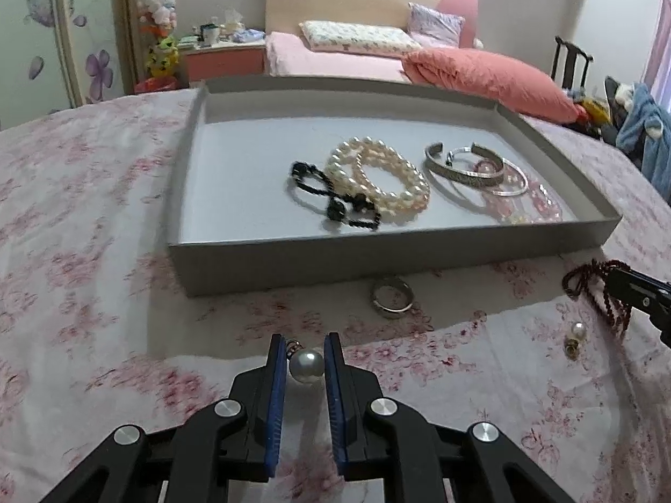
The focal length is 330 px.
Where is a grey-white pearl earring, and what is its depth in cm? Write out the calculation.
Location: (304, 362)
Edges: (305, 348), (305, 384)
Size in the image = 384 - 348 = 36 px
Real size ≈ 1.4 cm
Distance = focal length × real size / size in the image = 330 × 1.4 / 36 = 12.8 cm
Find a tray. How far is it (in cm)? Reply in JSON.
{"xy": [239, 228], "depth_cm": 18.0}
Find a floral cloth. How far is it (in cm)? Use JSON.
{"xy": [36, 320], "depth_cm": 12.9}
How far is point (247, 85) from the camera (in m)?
0.265
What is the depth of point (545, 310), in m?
0.157
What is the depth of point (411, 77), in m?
1.305
